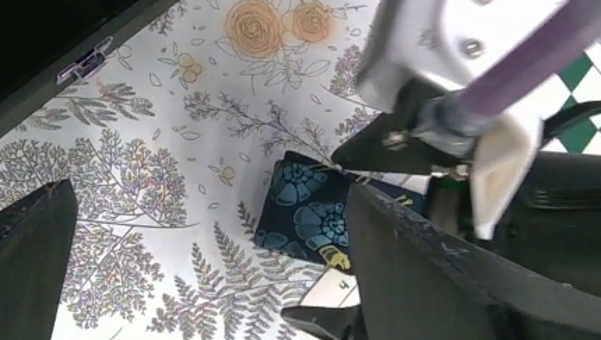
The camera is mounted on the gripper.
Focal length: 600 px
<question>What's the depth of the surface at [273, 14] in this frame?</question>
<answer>It's about 14.9 inches away.</answer>
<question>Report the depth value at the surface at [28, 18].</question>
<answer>Around 10.7 inches.</answer>
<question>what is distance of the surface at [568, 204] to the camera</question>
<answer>Its depth is about 8.3 inches.</answer>
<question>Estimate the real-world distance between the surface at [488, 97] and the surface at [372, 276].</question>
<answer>2.0 inches or so.</answer>
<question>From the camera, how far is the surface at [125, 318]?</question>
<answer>Estimated at 12.9 inches.</answer>
